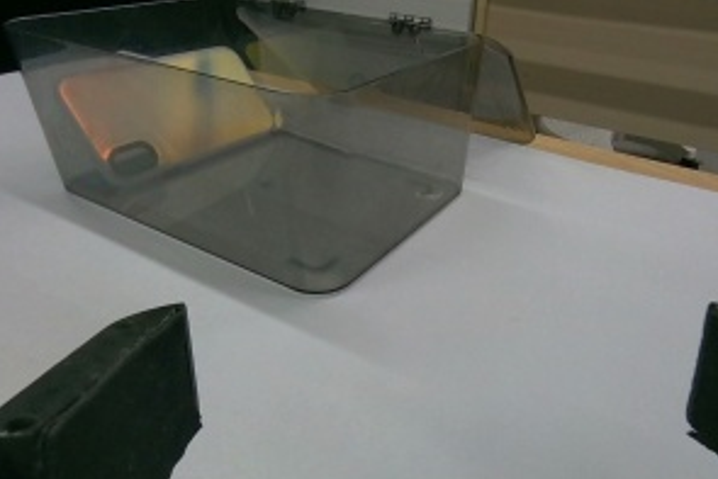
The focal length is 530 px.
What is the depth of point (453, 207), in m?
0.342
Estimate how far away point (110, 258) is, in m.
0.279
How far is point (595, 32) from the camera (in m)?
1.258
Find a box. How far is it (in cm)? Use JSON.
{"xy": [259, 125], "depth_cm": 21.5}
